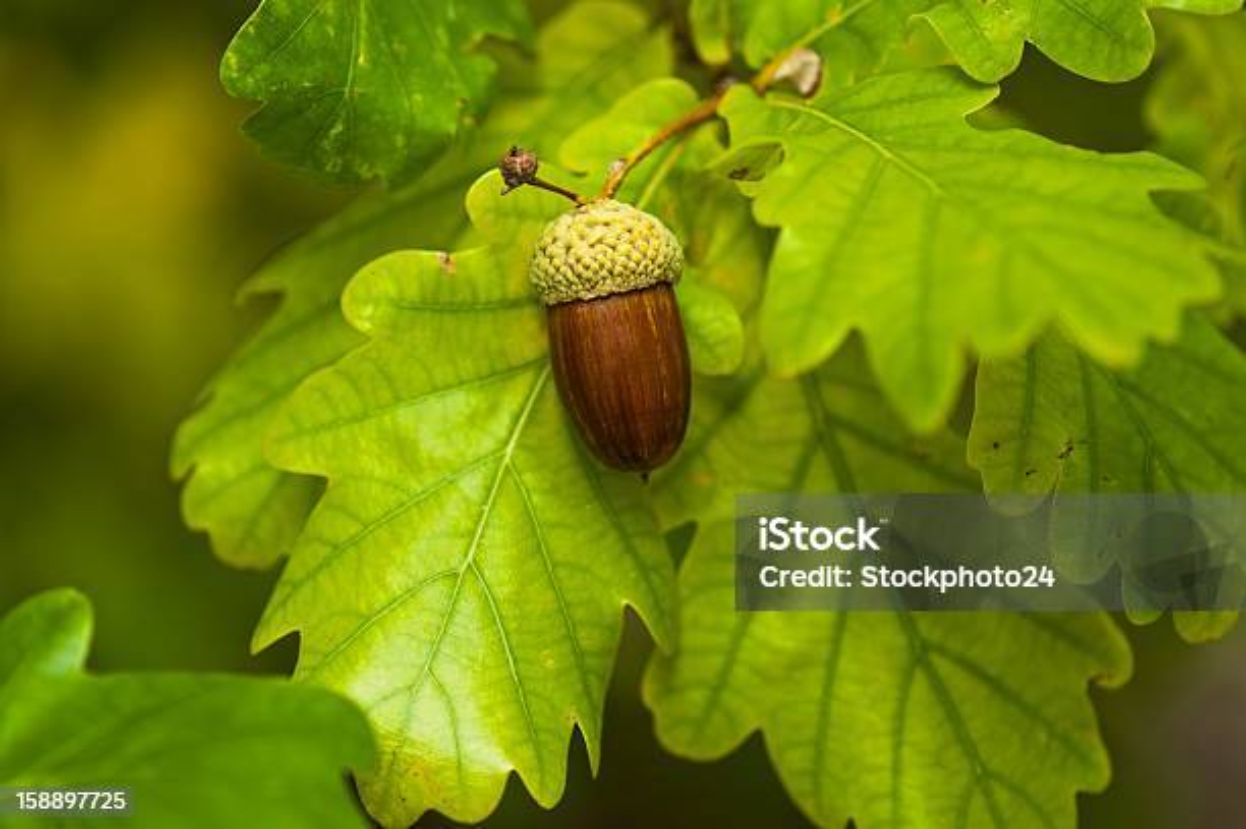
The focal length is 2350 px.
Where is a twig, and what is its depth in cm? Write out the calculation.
Pixel: (691, 121)
Endpoints: (599, 194), (803, 43)
Size in pixels = √((803 - 599)² + (194 - 43)²) = 254 px
True size ≈ 3.2 cm
Distance = focal length · true size / size in pixels = 2350 · 3.2 / 254 = 29.6 cm
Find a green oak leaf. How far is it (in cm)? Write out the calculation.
Pixel: (951, 237)
Endpoints: (723, 168), (1216, 282)
Size in pixels = √((1216 - 723)² + (282 - 168)²) = 506 px
True size ≈ 5.1 cm
Distance = focal length · true size / size in pixels = 2350 · 5.1 / 506 = 23.7 cm
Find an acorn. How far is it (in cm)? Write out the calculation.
Pixel: (617, 330)
Endpoints: (593, 202), (644, 475)
Size in pixels = √((644 - 593)² + (475 - 202)²) = 278 px
True size ≈ 3.2 cm
Distance = focal length · true size / size in pixels = 2350 · 3.2 / 278 = 27.1 cm
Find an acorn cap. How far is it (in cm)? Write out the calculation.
Pixel: (603, 253)
Endpoints: (532, 263), (678, 241)
Size in pixels = √((678 - 532)² + (263 - 241)²) = 148 px
True size ≈ 1.7 cm
Distance = focal length · true size / size in pixels = 2350 · 1.7 / 148 = 27.0 cm
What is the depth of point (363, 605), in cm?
27.1
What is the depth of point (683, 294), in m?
0.28
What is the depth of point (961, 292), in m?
0.23
